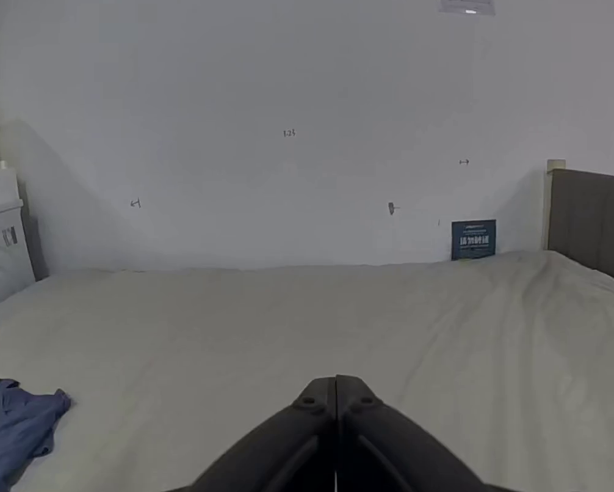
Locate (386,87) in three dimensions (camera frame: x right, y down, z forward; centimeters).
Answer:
(26.4, -54.2, 108.0)

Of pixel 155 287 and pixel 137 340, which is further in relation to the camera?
pixel 155 287

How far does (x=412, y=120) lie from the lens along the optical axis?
43.29 inches

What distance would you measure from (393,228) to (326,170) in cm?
31.0

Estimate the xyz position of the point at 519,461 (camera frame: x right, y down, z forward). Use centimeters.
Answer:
(25.8, 27.3, 32.3)

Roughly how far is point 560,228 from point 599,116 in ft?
1.852

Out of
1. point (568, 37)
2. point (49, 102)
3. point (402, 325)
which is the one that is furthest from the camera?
point (49, 102)

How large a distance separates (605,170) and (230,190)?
4.924 feet

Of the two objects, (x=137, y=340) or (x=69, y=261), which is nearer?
(x=137, y=340)

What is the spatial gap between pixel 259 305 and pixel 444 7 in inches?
46.26

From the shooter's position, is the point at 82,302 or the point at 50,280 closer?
the point at 82,302

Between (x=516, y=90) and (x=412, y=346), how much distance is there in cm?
101.9

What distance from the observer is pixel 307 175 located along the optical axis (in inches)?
46.67

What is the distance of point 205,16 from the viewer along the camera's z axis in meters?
1.070

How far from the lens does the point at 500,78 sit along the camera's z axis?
3.339 feet

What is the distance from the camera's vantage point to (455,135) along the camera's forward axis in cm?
109.5

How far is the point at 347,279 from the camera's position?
3.388 feet

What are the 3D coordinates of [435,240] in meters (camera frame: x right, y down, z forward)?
(0.464, -0.019, 1.196)

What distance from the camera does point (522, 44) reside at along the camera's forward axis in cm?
96.9

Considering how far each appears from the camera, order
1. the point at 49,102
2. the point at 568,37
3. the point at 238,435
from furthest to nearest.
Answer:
the point at 49,102 → the point at 568,37 → the point at 238,435

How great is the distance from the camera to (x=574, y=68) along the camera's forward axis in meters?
0.955

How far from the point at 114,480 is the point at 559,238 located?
4.249 feet

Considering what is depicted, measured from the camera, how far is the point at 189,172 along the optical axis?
1225mm
